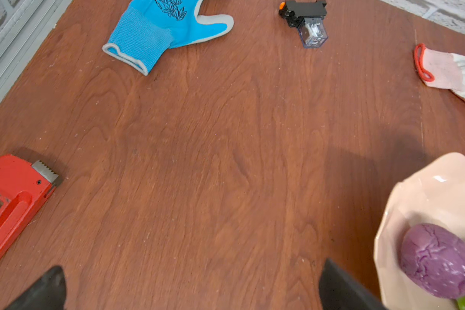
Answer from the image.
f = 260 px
<question>How far is it, along the gripper's heading, from the fingertips to the purple fruit at 436,260?</question>
<answer>10.0 centimetres</answer>
<question>Measured only along the gripper's pointing direction, how far away from the fingertips is the red pipe wrench at 7,208?</question>
<answer>11.3 centimetres</answer>
<question>Estimate the left/right move needed to align the gripper with the purple fruit at 436,260.</question>
<answer>right: 22.7 centimetres</answer>
<question>Is the red pipe wrench at 7,208 on the gripper's right or left side?</question>
<answer>left</answer>
